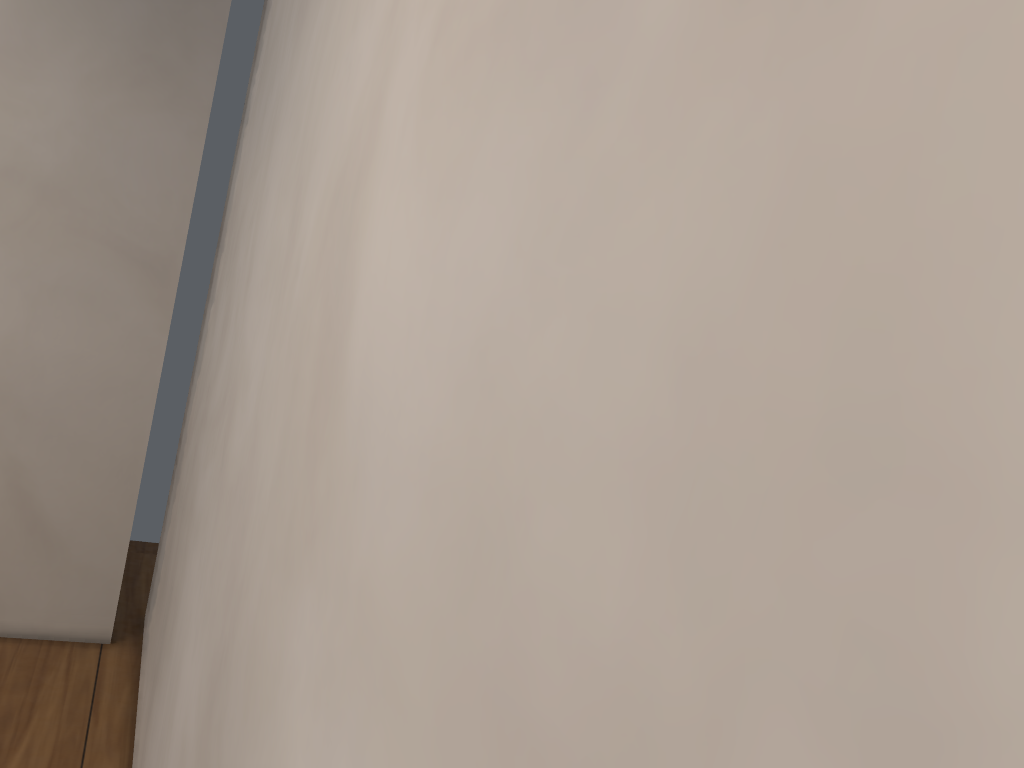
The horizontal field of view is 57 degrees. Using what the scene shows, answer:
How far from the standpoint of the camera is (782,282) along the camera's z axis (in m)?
0.202

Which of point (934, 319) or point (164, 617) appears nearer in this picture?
point (934, 319)

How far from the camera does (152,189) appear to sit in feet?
7.355

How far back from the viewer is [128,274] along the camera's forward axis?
89.28 inches

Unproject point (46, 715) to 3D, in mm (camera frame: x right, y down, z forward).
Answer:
(-1045, 744, 2100)

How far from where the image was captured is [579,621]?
260 millimetres

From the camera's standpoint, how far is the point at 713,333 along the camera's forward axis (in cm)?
22.3

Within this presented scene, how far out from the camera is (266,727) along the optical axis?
66.2cm

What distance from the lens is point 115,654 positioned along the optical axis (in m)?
2.416

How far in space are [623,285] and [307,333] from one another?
56.6 centimetres

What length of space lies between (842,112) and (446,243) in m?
0.275

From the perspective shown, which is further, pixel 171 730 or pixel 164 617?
pixel 164 617

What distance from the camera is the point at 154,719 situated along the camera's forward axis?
1.649 m

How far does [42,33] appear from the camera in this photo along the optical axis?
6.876 feet

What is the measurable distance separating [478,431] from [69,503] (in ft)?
7.490

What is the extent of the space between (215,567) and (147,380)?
52.20 inches

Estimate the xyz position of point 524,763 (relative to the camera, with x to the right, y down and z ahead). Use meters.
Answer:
(0.004, 0.112, 0.276)

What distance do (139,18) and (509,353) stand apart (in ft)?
7.096

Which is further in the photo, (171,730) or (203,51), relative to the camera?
(203,51)

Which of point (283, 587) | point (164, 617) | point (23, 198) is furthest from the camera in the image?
point (23, 198)

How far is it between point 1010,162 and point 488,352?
235 millimetres

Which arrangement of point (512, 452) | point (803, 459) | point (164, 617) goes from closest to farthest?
1. point (803, 459)
2. point (512, 452)
3. point (164, 617)

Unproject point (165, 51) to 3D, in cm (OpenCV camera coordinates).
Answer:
(-80.9, -77.6, 218.3)
